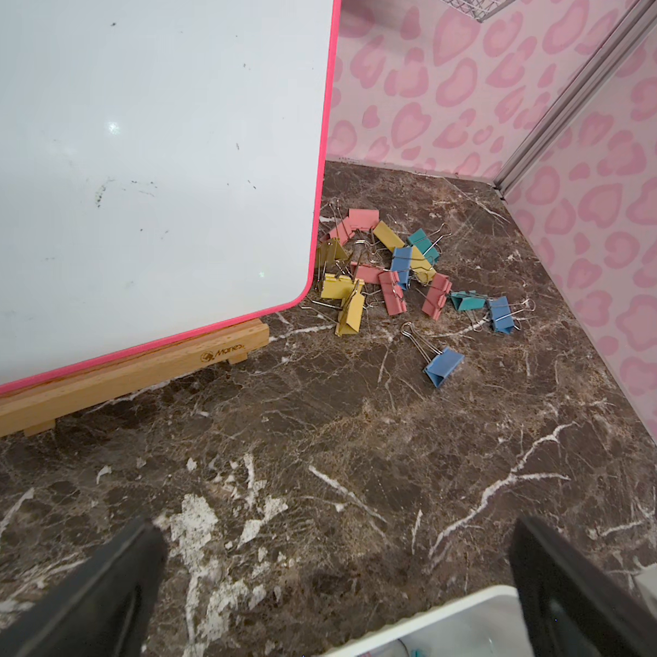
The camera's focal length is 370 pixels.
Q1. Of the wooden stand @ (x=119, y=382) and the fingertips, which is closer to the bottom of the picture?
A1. the fingertips

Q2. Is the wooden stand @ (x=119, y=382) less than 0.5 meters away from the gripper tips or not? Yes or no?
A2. yes

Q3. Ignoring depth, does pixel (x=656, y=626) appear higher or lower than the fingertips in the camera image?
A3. lower

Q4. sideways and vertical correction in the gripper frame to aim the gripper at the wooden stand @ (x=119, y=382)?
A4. left 0.152 meters, down 0.060 meters

